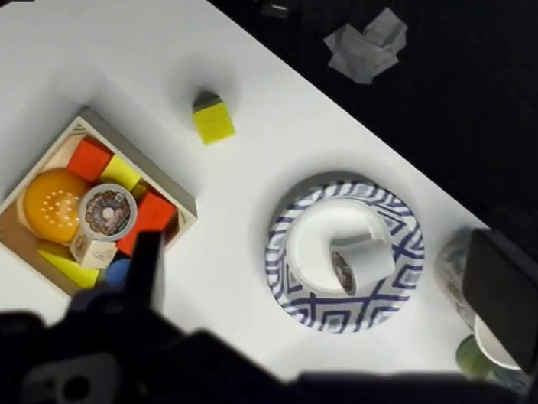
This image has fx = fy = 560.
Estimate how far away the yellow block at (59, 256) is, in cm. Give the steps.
Real size ≈ 6.2 cm
Edge pixels: (41, 243), (94, 282)
Apparent size = √((94 - 41)² + (282 - 243)²) = 66 px
Distance = focal length · real size / apparent size = 560 · 6.2 / 66 = 52.6 cm
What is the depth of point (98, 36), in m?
0.50
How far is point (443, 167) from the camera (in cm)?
139.0
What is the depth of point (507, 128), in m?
1.37
